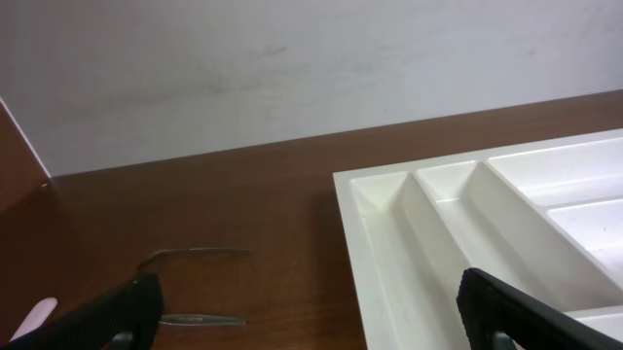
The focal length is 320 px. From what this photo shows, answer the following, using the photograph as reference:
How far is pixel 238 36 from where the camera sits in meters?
0.53

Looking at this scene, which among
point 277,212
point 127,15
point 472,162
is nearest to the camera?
point 472,162

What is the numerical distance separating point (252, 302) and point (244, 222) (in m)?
0.13

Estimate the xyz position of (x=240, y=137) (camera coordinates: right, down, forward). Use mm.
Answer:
(-138, -74, 610)

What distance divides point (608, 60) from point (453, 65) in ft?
0.94

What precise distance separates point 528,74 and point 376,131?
29.5 cm

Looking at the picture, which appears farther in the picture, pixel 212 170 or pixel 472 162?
pixel 212 170

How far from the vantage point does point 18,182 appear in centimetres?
56.7

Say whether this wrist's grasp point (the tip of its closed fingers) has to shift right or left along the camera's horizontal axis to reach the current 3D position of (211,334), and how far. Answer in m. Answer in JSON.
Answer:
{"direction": "left", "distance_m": 0.088}

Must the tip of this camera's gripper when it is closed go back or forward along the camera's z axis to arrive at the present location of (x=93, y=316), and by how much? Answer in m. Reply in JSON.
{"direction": "back", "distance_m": 0.028}

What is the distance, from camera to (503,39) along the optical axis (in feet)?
1.78

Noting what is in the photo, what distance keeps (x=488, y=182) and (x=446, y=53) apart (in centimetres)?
30.3

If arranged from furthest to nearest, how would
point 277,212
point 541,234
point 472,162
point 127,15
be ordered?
point 127,15
point 277,212
point 472,162
point 541,234

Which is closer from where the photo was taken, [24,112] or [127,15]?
[127,15]

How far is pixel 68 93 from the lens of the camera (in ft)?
1.84

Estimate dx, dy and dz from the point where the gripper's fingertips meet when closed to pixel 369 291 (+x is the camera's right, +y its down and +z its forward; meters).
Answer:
(0.043, 0.053, 0.141)

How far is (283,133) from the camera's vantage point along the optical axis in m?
0.61

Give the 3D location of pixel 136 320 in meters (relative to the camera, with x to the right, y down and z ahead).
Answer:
(-0.046, 0.038, 0.083)

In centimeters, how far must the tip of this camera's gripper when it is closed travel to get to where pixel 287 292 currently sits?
22.6

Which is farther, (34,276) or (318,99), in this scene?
(318,99)

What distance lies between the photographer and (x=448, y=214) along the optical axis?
0.37 meters

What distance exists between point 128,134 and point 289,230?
0.41 m

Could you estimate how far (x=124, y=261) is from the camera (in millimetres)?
380

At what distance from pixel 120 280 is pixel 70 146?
39.6cm

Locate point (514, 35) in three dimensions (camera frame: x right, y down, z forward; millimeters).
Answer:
(349, -244, 541)

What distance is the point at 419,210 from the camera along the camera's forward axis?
346 mm

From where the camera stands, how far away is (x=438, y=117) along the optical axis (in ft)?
1.99
